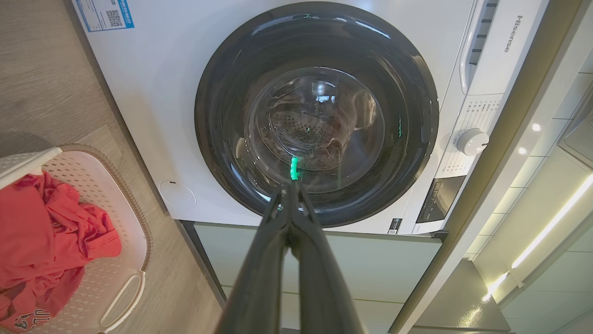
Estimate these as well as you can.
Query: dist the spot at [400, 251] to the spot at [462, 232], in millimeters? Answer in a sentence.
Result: The direct distance between the spot at [400, 251] and the spot at [462, 232] works out to 186 mm.
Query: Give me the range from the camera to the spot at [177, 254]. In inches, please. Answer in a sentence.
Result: The spot at [177, 254] sits 32 in from the camera.
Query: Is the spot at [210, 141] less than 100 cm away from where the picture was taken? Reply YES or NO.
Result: YES
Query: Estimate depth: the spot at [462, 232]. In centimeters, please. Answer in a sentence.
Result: Looking through the camera, the spot at [462, 232] is about 57 cm away.
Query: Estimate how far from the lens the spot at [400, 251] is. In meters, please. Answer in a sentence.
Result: The camera is separated from the spot at [400, 251] by 0.69 m.
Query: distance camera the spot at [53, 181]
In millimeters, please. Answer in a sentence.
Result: The range from the camera to the spot at [53, 181] is 370 mm.
